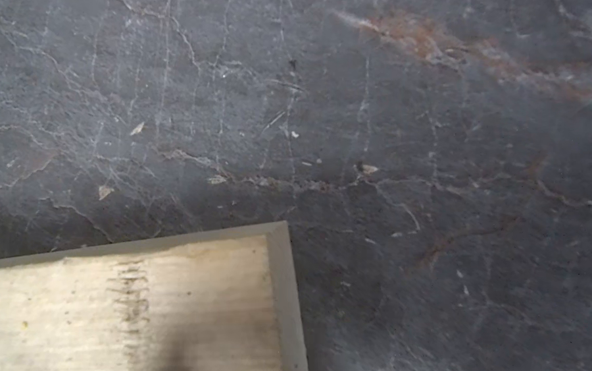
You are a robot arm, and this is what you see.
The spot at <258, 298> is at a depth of 10 centimetres.
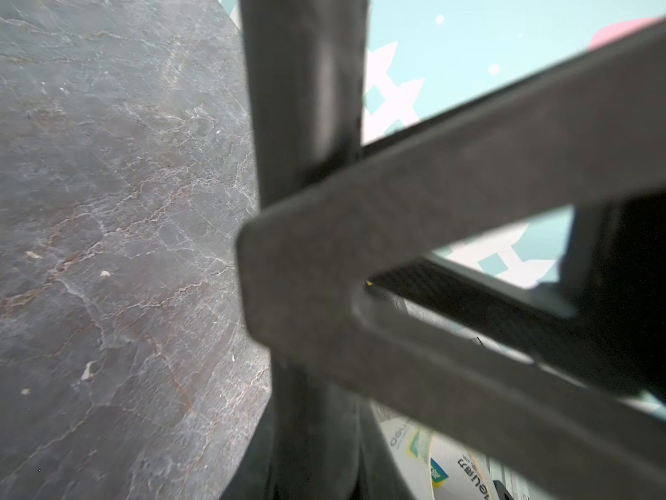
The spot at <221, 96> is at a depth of 31 centimetres.
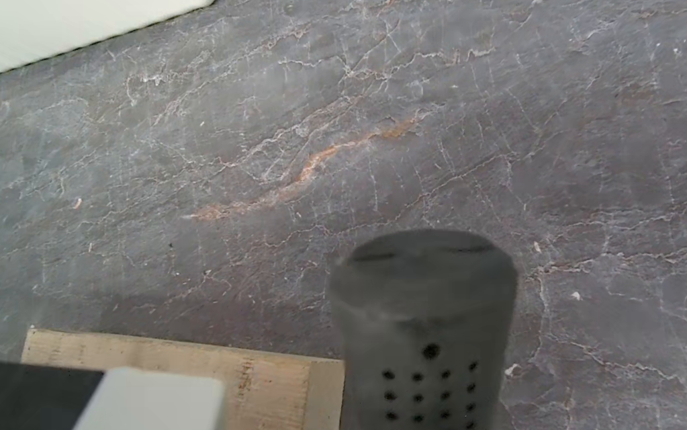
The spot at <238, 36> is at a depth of 36 centimetres.
